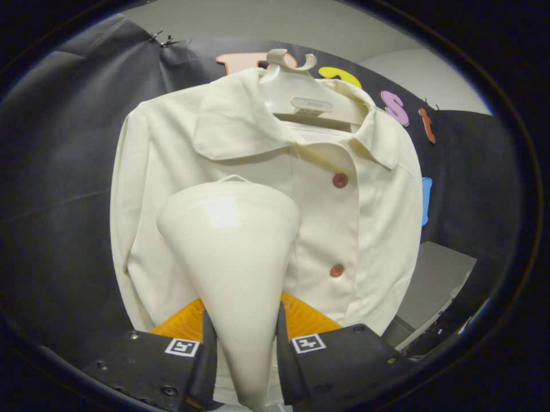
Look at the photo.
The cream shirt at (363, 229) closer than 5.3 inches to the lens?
No
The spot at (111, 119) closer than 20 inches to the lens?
Yes
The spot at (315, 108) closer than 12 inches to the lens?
Yes
